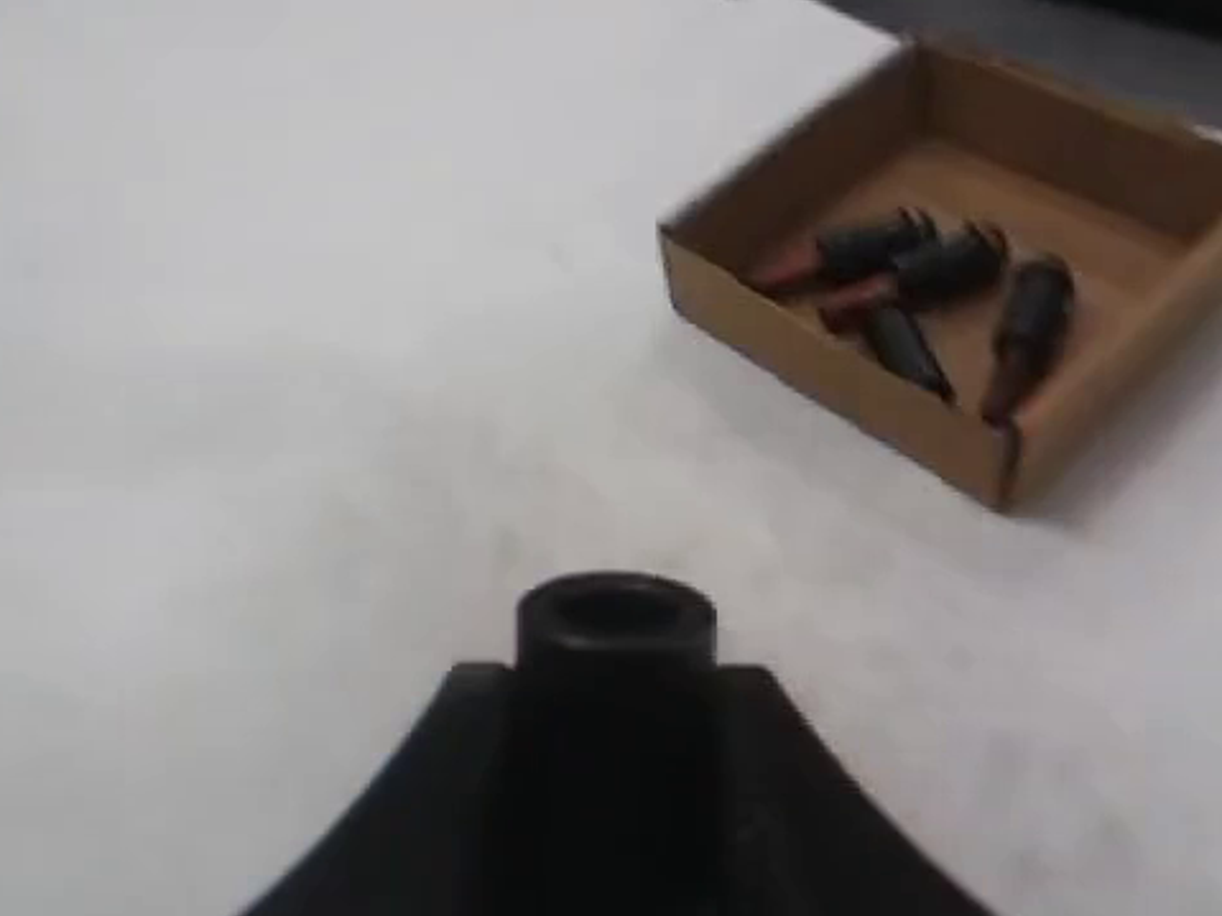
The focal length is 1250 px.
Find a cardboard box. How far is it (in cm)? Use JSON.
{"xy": [832, 373], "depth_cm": 41.6}
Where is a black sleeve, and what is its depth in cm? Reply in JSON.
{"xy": [611, 812], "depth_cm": 10.5}
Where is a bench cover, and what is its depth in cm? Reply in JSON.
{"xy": [184, 419], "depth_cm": 46.4}
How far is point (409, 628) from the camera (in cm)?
38.9
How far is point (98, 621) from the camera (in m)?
0.406
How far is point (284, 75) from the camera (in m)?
0.620
